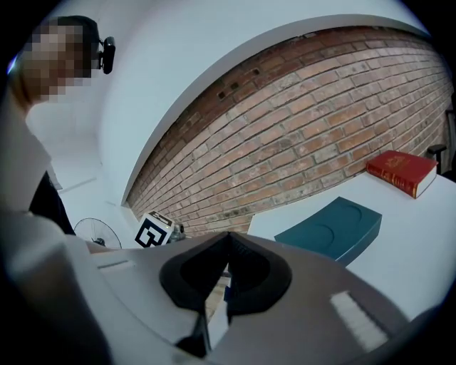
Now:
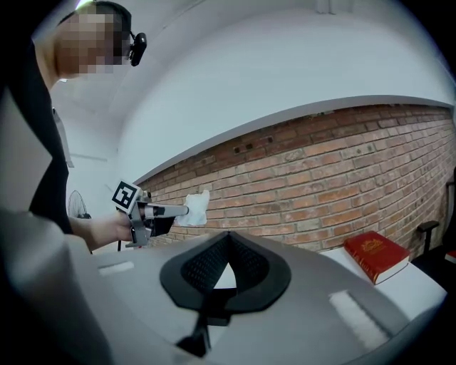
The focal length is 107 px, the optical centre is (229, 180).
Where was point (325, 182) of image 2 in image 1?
[330, 102]
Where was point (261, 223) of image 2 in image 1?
[274, 166]
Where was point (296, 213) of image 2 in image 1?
[309, 143]
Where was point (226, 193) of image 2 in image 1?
[225, 147]
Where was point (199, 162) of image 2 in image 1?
[183, 127]
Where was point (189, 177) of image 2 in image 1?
[178, 148]
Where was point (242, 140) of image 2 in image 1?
[224, 82]
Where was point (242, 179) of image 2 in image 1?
[238, 124]
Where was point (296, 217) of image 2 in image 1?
[310, 147]
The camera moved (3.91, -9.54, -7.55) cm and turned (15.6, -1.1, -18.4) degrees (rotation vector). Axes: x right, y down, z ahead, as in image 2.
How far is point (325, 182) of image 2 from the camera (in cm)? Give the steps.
Match in image 1: (330, 102)
Lens distortion: too large to triangulate
Depth ≈ 40.5 cm
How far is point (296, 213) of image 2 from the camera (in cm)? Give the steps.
Match in image 1: (309, 143)
Lens distortion: too large to triangulate
Depth ≈ 45.7 cm
